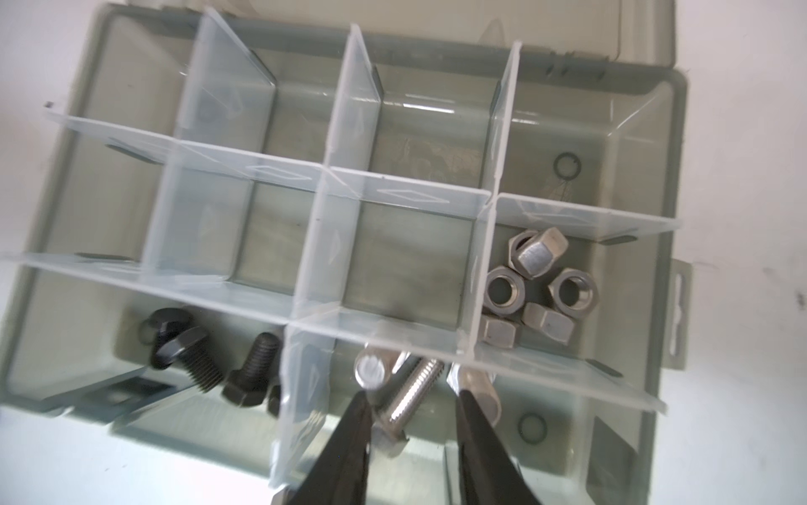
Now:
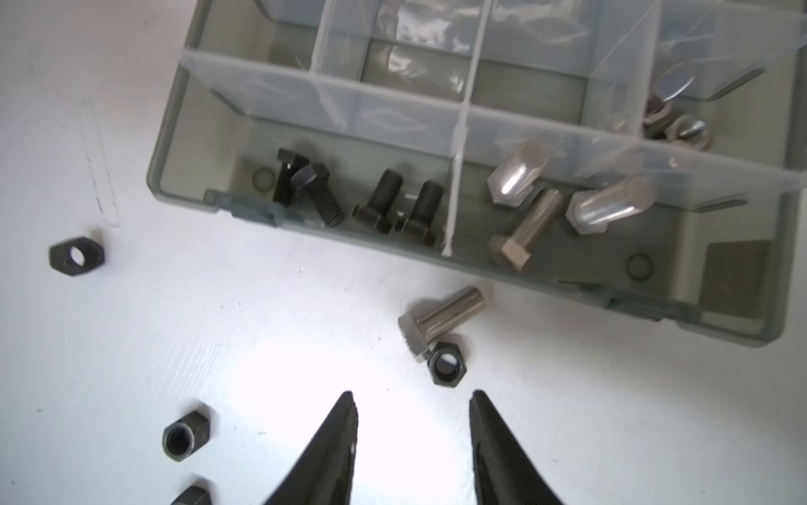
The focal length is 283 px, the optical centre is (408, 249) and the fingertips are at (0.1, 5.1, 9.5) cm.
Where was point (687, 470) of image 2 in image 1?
out of view
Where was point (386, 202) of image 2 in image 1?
[259, 372]
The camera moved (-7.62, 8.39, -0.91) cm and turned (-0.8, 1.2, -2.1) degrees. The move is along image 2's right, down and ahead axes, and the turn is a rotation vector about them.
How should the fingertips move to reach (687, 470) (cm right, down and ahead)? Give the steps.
Same point in image 1: out of view, so can't triangulate
Depth ≈ 15.9 cm
Right of the camera ≈ 15.7 cm
Down from the camera ≈ 11.6 cm
Offset = (right, down, depth) − fingertips = (15.7, 11.6, 15.9) − (0.1, 5.1, 9.5) = (15.6, 6.5, 6.4) cm
Between the fingers? no
